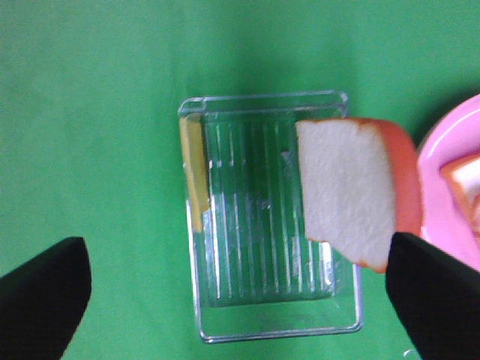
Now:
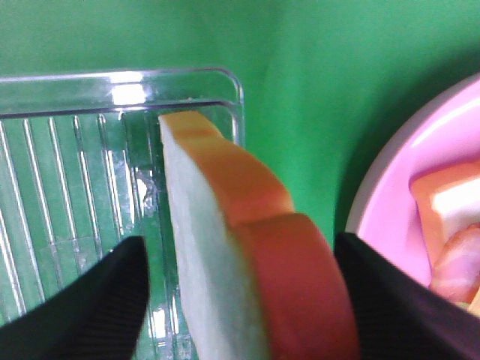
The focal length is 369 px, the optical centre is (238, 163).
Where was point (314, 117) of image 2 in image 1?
hidden
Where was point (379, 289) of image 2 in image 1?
on the gripper
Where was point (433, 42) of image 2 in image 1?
[445, 89]
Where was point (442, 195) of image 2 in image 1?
[459, 170]
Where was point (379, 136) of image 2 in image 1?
[418, 140]
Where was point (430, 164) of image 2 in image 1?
[451, 157]
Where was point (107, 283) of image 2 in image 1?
on the gripper
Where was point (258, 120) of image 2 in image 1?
hidden
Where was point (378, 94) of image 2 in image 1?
[416, 116]
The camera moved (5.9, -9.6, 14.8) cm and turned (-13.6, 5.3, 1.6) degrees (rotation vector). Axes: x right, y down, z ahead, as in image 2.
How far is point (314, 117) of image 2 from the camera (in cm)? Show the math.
In image 1: hidden, so can't triangulate
Estimated depth ≈ 19.6 cm
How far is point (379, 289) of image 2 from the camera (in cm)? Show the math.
In image 1: it moves with the camera, so can't triangulate
Estimated depth ≈ 8.6 cm
